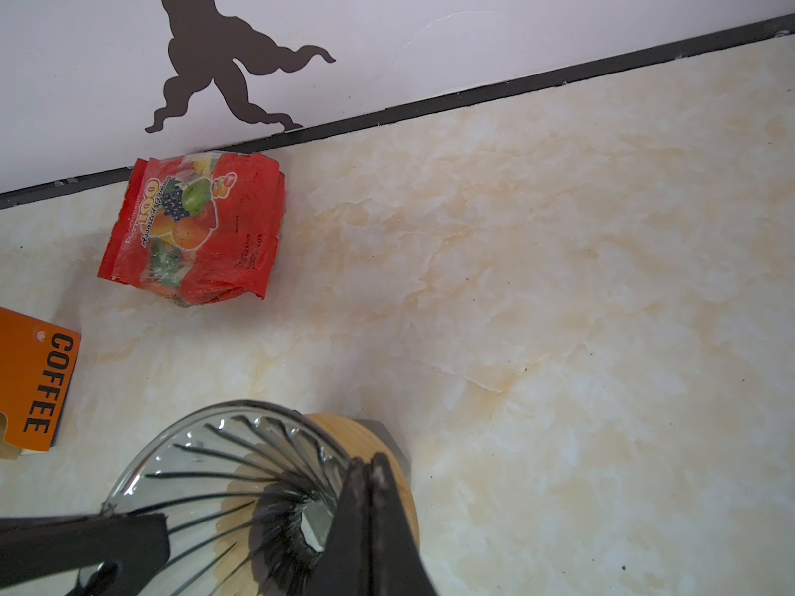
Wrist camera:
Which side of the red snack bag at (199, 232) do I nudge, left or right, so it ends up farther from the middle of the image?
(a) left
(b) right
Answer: b
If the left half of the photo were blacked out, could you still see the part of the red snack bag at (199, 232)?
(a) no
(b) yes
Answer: a
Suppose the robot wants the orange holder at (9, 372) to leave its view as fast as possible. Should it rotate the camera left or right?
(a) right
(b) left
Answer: a
